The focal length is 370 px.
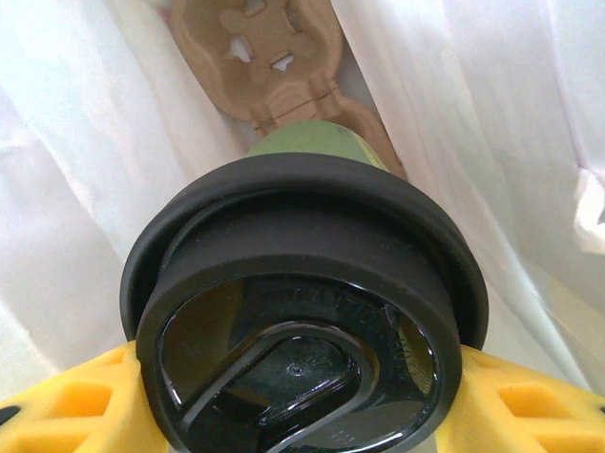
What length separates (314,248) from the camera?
65mm

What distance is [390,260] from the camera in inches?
2.70

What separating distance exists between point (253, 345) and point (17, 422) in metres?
0.040

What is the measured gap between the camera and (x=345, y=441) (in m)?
0.092

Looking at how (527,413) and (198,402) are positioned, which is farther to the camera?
(198,402)

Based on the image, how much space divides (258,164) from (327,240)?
22 mm

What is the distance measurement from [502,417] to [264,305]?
1.86 inches

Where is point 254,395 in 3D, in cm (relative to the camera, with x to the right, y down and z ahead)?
(-1.1, 4.0, 8.9)

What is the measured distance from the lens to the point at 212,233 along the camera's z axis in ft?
0.244

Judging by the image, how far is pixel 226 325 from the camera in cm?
7.9

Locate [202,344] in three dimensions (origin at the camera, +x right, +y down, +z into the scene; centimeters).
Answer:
(-2.1, 2.5, 8.0)

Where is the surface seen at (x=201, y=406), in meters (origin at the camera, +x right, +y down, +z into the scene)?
(-0.022, 0.040, 0.083)

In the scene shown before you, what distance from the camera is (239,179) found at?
2.85 inches

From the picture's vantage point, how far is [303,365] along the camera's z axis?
0.084 m

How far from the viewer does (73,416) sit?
0.072 metres

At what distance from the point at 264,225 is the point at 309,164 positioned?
0.015m

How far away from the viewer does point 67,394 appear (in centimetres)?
7.2

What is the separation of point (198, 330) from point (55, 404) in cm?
2.8

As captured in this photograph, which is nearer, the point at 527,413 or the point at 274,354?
the point at 527,413

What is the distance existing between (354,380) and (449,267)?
33 mm
